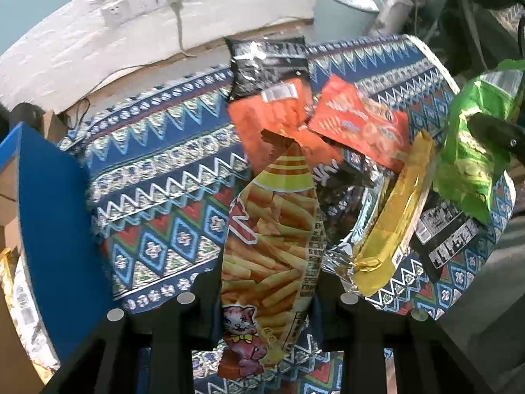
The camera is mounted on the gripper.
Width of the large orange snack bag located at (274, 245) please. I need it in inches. 1.4
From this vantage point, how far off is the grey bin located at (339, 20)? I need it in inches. 24.4
